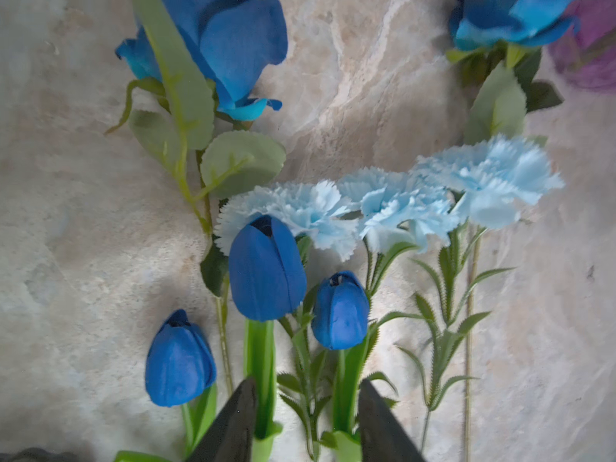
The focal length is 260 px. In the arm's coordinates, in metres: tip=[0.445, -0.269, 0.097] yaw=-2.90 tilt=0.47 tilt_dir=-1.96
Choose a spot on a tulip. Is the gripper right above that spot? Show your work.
Tulip: at (179, 366)
Where the gripper would land: (282, 322)
Gap right in the image ≈ -0.053 m
Gap up in the image ≈ -0.014 m
Image right, in the arm's axes = (cos(yaw), sin(yaw)) = (cos(-2.90), sin(-2.90)) = (-0.971, -0.239)
Image up, in the arm's axes = (-sin(yaw), cos(yaw)) = (0.239, -0.971)
Move = gap right × image right + gap up × image up = -0.053 × (-0.971, -0.239) + (-0.014) × (0.239, -0.971) = (0.048, 0.026) m
Goal = tip + move = (0.445, -0.269) + (0.048, 0.026) = (0.493, -0.243) m
Length of the move = √(0.048² + 0.026²) = 0.055 m
Lined up (within 0.02 m)? 0.055 ≥ 0.02, so no
